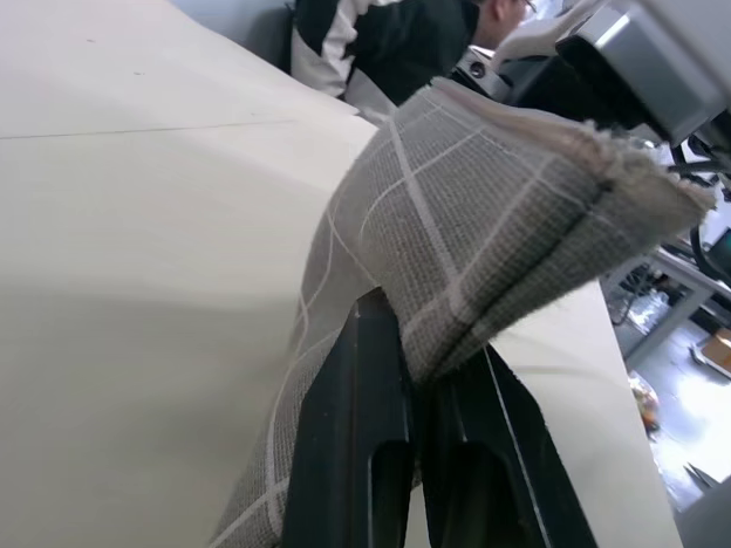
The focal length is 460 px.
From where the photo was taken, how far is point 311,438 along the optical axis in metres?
0.059

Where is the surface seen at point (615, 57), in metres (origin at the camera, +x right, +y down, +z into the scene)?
(0.062, -0.054, 0.114)

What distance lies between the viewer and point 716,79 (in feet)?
0.375

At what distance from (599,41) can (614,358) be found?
0.371m

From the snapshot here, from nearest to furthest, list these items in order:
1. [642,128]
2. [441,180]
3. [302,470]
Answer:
[302,470], [441,180], [642,128]

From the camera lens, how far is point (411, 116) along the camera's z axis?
0.386 feet

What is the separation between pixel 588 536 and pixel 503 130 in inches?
2.38

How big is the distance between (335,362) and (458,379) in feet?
0.056

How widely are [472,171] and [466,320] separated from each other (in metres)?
0.027

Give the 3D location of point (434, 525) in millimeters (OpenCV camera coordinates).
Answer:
(10, 36, 66)

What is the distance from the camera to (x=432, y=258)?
72 mm

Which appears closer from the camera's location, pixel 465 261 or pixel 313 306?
pixel 465 261

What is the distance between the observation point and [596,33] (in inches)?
4.53

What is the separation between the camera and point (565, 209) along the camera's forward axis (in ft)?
0.195

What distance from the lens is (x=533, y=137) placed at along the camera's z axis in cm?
7.0

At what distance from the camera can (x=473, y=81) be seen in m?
0.169

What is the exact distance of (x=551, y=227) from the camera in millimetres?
60

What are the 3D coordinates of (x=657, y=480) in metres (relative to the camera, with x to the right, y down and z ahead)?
(0.189, 0.134, 0.296)

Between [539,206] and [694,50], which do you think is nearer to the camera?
[539,206]

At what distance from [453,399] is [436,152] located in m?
0.052

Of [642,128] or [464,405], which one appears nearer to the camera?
[464,405]

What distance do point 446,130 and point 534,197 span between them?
4.1cm

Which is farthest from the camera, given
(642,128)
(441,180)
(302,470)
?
(642,128)
